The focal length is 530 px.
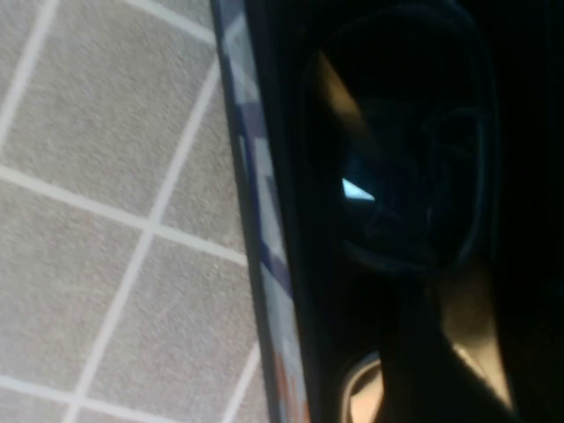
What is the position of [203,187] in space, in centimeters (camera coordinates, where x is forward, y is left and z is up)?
(13.4, 1.9, 0.9)

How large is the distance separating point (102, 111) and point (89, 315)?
0.165 feet

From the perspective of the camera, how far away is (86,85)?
0.407 feet

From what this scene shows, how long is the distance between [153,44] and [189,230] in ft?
0.15

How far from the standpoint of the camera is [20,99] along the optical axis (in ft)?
0.40

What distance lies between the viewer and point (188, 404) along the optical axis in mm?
145

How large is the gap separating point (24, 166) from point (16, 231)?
0.050 ft

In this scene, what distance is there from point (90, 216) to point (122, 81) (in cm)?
3.3

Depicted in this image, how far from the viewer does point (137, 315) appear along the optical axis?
13.8 cm

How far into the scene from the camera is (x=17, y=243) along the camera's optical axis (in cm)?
12.7

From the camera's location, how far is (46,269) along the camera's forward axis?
0.13m

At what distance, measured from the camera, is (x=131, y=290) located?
0.14 meters

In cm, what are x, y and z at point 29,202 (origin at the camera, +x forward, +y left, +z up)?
(12.6, 5.9, 0.5)

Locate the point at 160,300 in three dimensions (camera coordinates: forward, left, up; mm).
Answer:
(138, 31, -20)

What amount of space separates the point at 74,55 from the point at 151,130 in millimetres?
23

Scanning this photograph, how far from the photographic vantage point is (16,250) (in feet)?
0.42

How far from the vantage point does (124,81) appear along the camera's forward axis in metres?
0.13

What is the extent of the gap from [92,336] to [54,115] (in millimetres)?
55
